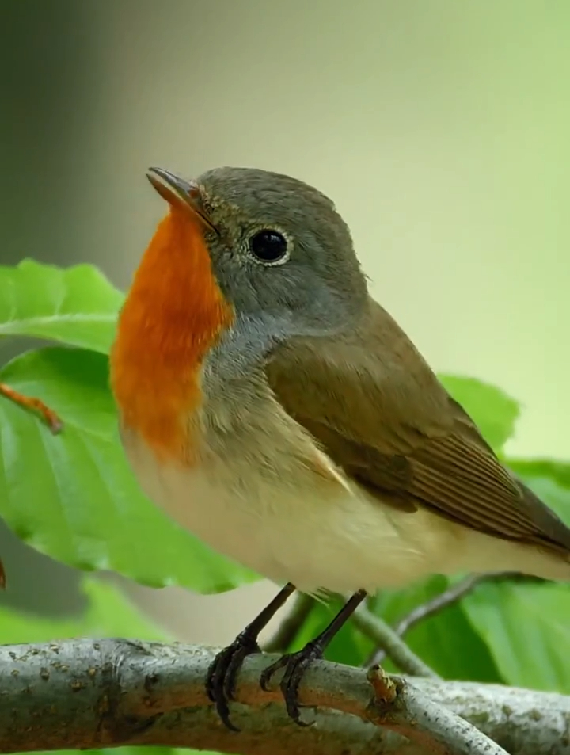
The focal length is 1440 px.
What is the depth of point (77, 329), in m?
0.194
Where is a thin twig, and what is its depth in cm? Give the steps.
Position in the image: (442, 604)
Endpoints: (364, 665), (518, 573)
Span in pixels = sqrt((518 - 364)^2 + (665 - 573)^2) = 179 px
Physical span ≈ 2.5 cm
Distance from the camera = focal length * physical span / span in pixels = 1440 * 2.5 / 179 = 20.1 cm
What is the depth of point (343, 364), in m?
0.185
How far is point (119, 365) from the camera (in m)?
0.179
